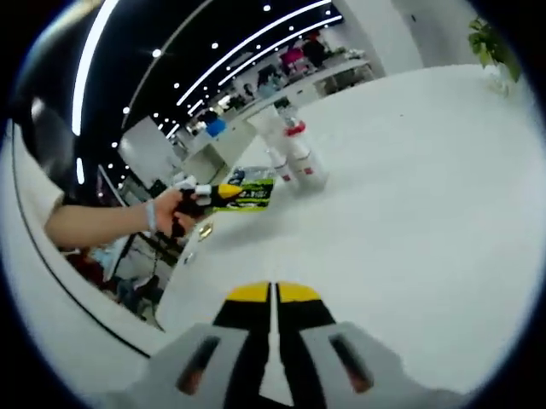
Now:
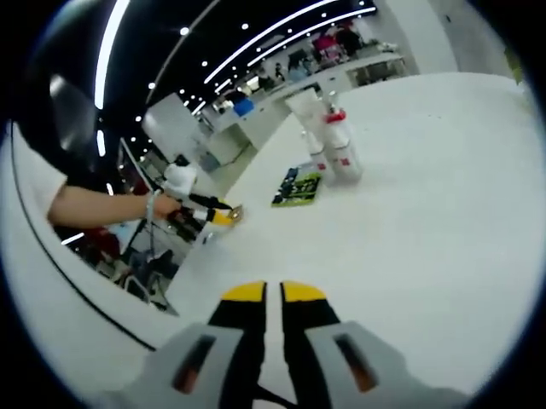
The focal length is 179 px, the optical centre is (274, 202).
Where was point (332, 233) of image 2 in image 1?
[301, 238]
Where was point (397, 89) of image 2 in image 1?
[361, 94]
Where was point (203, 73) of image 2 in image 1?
[175, 95]
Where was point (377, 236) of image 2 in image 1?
[344, 235]
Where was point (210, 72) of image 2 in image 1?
[182, 94]
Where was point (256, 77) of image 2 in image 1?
[227, 97]
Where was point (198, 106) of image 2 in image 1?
[172, 129]
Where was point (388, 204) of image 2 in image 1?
[353, 205]
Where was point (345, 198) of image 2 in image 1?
[312, 204]
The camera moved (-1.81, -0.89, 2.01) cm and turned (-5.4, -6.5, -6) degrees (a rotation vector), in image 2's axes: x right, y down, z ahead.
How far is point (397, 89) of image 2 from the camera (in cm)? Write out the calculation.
In image 1: (361, 94)
Lens distortion: too large to triangulate
Depth ≈ 50.7 cm
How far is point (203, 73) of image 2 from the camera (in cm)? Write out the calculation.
In image 1: (175, 95)
Lens distortion: too large to triangulate
Depth ≈ 380.3 cm
